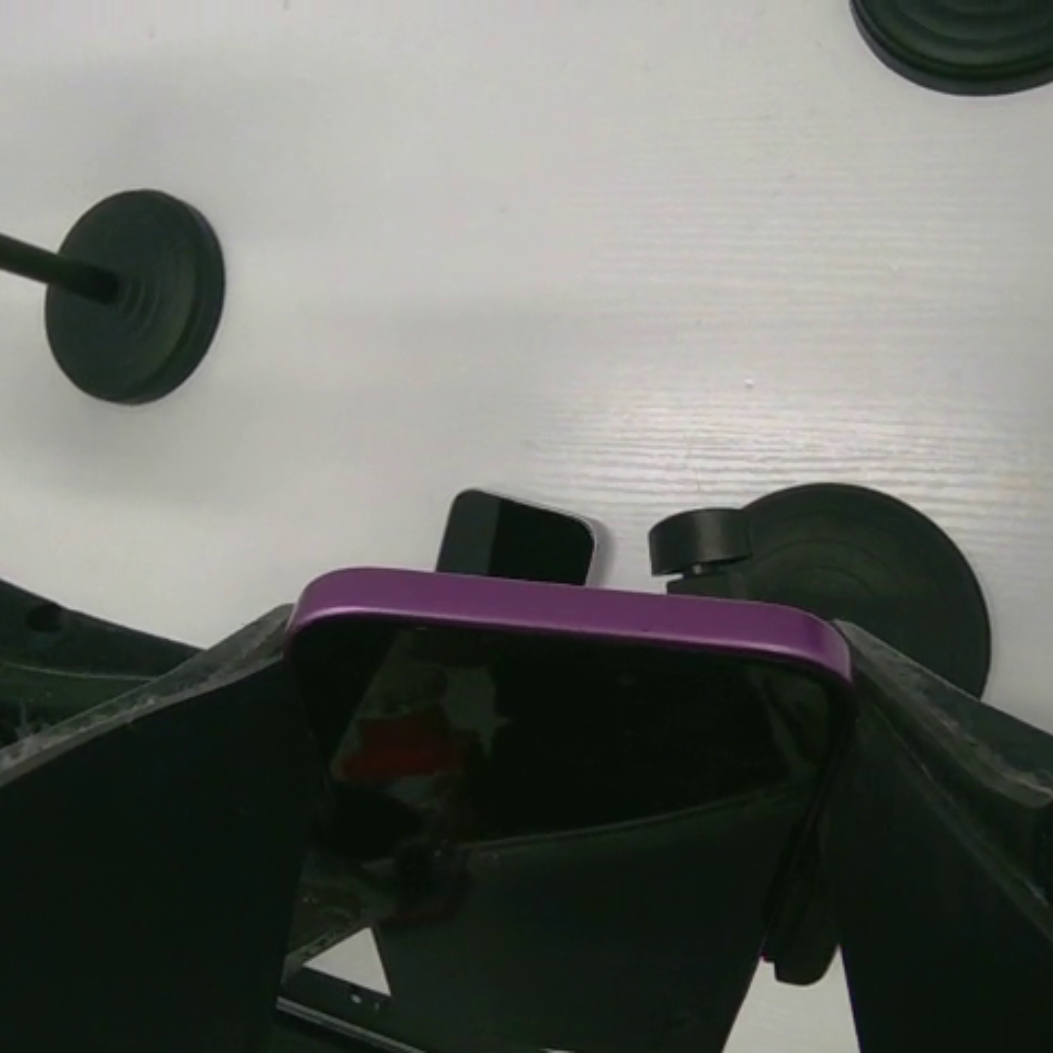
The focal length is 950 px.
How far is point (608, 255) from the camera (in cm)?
39.8
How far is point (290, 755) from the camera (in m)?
0.12
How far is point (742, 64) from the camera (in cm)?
38.2
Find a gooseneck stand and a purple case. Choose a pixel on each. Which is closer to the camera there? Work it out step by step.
Gooseneck stand: at (130, 275), depth ~ 47.9 cm
Purple case: at (725, 626), depth ~ 11.1 cm
Depths: 11.1 < 47.9
Answer: purple case
